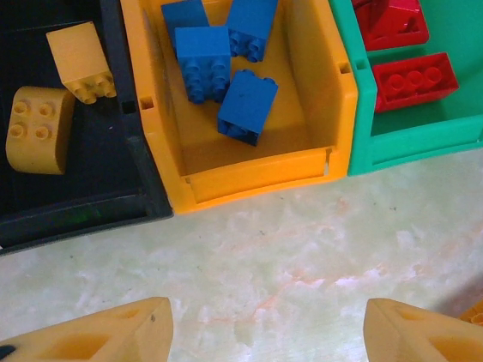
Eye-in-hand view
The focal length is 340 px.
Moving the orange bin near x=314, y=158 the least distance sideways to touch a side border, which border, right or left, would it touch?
Right

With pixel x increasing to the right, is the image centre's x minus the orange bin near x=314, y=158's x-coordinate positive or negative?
Negative

